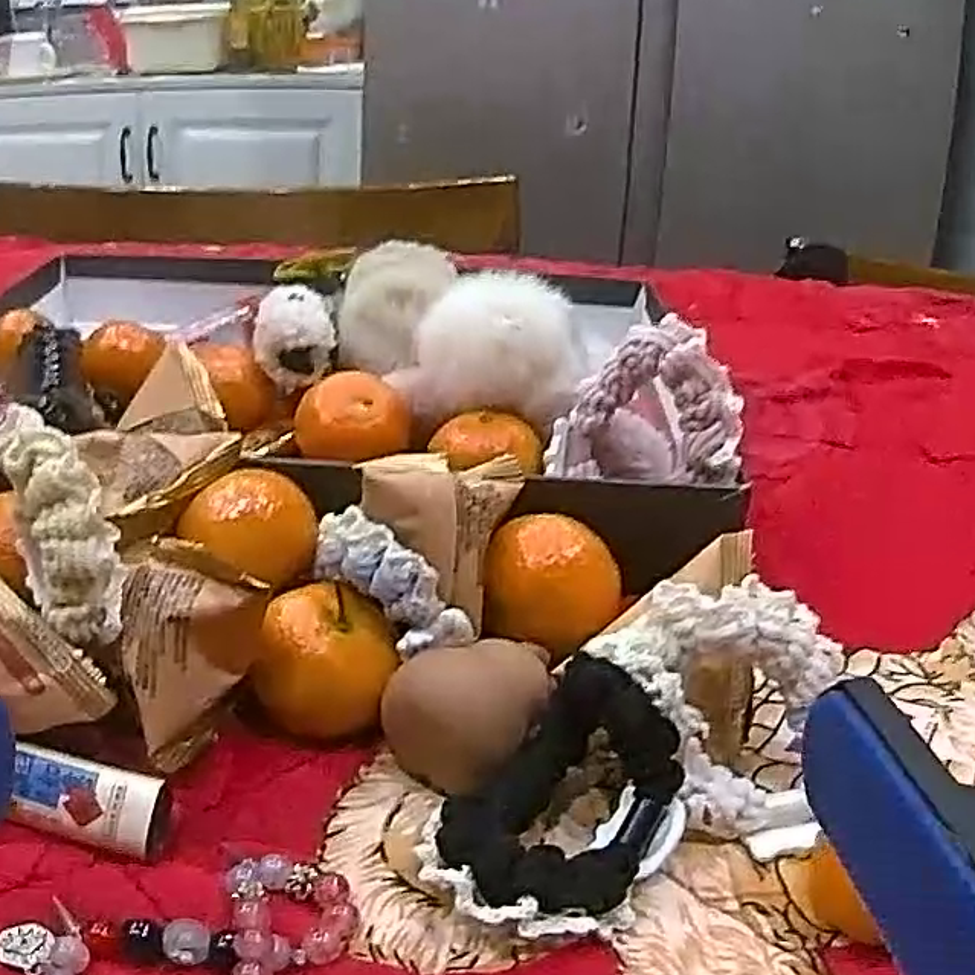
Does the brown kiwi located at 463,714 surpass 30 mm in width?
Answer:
yes
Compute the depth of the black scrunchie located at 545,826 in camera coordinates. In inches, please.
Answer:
8
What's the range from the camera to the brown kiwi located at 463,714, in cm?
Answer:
21
